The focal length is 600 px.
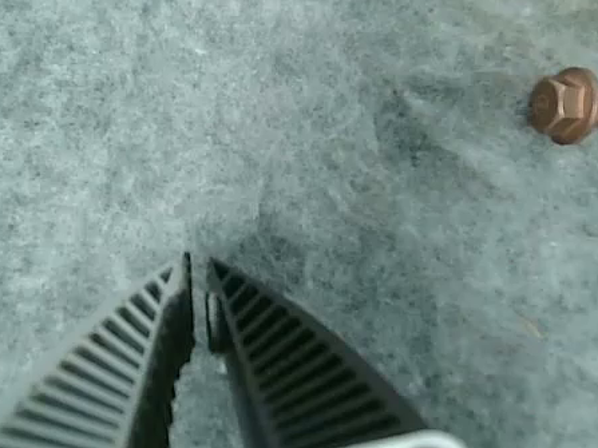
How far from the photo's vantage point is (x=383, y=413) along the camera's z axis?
0.089 m

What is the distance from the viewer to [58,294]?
153mm

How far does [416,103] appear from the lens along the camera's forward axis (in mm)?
172

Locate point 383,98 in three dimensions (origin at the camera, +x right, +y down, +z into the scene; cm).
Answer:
(2.4, -3.6, 17.3)

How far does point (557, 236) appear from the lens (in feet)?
0.558

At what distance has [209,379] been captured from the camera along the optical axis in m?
0.154

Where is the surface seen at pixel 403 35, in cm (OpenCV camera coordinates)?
(3.0, -5.5, 17.6)

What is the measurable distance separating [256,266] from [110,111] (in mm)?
59

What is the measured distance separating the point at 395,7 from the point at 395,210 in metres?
0.061

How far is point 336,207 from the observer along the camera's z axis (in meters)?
0.166

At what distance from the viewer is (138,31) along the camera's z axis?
168 millimetres

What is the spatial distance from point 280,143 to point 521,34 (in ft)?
0.255

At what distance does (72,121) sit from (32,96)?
0.043 ft

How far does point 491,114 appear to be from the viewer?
0.569 ft

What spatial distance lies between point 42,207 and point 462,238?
0.372 ft

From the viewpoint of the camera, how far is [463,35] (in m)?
0.177

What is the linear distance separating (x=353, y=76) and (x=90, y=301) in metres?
0.095

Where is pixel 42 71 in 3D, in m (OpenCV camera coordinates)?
(-0.071, -0.042, 0.163)
